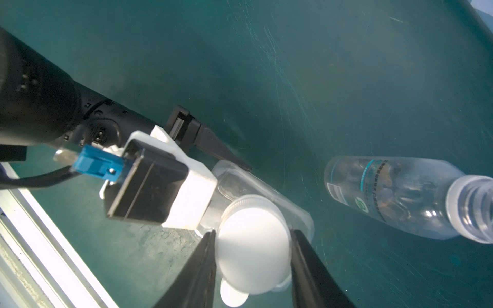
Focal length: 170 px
What planar move lines the claw up with the white cap at 252,238, no forward motion?
Answer: right 0.2 cm, up 1.1 cm
